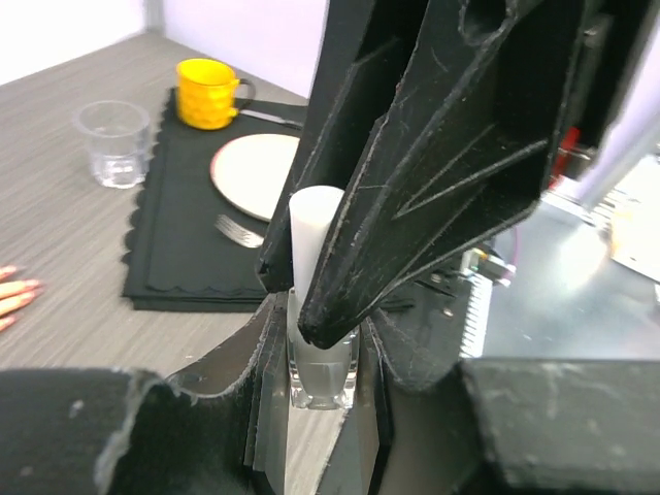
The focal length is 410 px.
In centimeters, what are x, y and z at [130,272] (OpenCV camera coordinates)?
(-22.6, 2.6, 45.5)

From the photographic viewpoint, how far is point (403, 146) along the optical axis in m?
0.083

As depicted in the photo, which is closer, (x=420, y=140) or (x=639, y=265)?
(x=420, y=140)

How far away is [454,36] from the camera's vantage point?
76mm

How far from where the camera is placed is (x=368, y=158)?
0.087 m

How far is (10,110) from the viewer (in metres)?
0.606

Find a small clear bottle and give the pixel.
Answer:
(325,374)

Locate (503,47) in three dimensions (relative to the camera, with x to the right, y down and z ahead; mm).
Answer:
(34, -40, 79)

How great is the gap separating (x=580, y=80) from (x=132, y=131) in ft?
1.896

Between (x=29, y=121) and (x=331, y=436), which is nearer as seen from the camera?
(x=331, y=436)

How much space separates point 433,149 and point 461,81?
14mm

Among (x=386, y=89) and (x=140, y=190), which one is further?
(x=140, y=190)

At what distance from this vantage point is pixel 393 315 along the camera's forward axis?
51.8 centimetres

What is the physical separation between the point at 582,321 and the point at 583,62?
0.611 metres

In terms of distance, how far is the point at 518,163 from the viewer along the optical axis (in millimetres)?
102

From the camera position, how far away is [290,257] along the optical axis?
0.360ft

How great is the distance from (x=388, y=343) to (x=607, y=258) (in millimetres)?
783

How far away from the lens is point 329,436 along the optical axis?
1.312 ft
